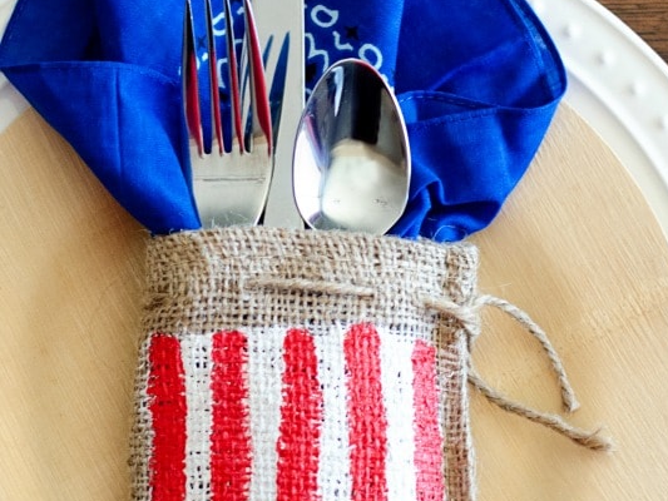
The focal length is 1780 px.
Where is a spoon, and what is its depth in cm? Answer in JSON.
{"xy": [351, 153], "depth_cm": 58.3}
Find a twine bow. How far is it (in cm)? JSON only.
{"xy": [550, 352], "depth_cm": 59.6}
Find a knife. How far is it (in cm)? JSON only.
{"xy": [282, 58], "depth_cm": 58.6}
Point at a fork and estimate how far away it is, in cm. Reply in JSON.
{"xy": [229, 123], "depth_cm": 58.8}
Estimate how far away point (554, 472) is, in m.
0.595
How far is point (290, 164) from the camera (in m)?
0.583
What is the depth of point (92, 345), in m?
0.595
